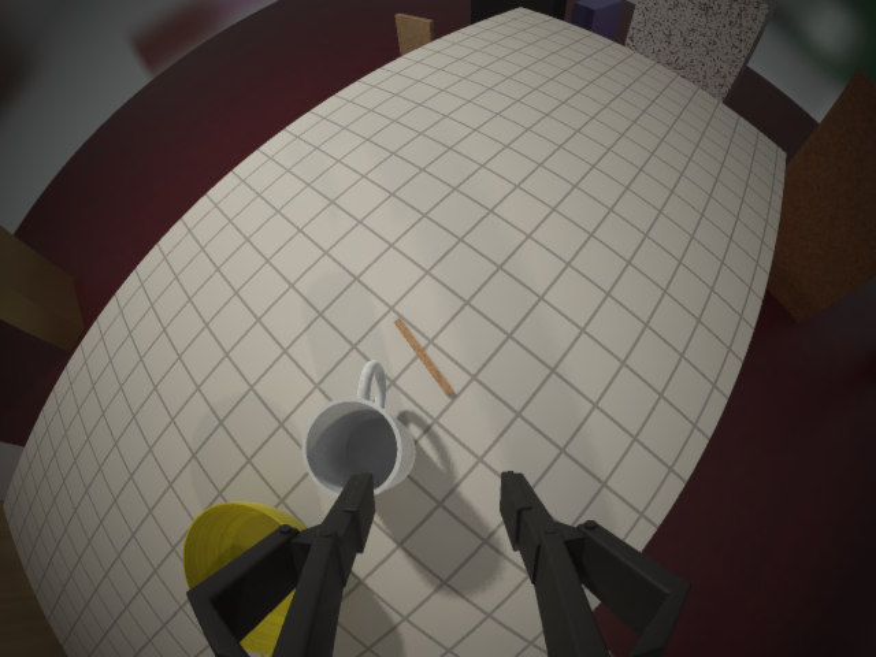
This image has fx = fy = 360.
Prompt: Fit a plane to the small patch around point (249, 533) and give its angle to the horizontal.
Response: 0°

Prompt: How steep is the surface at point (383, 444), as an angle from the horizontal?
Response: 0°

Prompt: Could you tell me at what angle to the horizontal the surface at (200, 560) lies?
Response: 81°

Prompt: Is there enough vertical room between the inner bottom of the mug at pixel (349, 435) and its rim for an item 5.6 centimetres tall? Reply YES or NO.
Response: YES

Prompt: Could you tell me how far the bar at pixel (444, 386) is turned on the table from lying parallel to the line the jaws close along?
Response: 55°

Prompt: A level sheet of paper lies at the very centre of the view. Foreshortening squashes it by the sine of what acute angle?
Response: 69°

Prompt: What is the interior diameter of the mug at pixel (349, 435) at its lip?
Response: 7.0 centimetres

